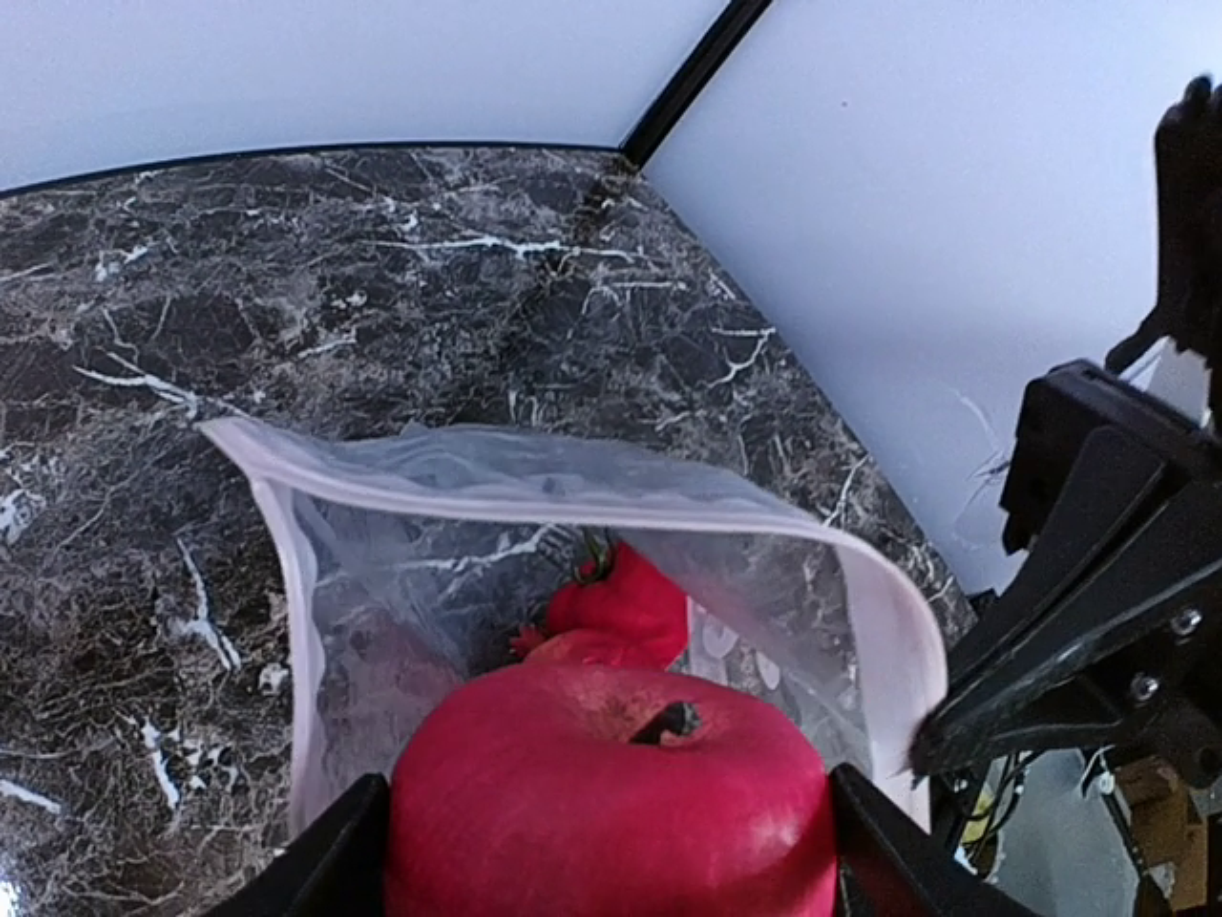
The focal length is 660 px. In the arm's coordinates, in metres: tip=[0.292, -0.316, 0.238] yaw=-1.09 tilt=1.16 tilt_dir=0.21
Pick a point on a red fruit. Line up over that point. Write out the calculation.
Red fruit: at (527, 807)
Going straight down, the gripper lands at: (610, 808)
Error right in the picture ≈ -0.022 m
Error up in the picture ≈ -0.003 m
Picture right, in the arm's axes = (cos(yaw), sin(yaw)) = (cos(-1.09), sin(-1.09)) = (0.462, -0.887)
Picture up, in the arm's axes = (-sin(yaw), cos(yaw)) = (0.887, 0.462)
Move = error right × picture right + error up × picture up = -0.022 × (0.462, -0.887) + (-0.003) × (0.887, 0.462) = (-0.013, 0.018) m
Goal = tip + move = (0.292, -0.316) + (-0.013, 0.018) = (0.279, -0.298) m
Length of the move = √((-0.013)² + 0.018²) = 0.022 m
Lined up before the move (within 0.02 m)? 0.022 ≥ 0.02, so no
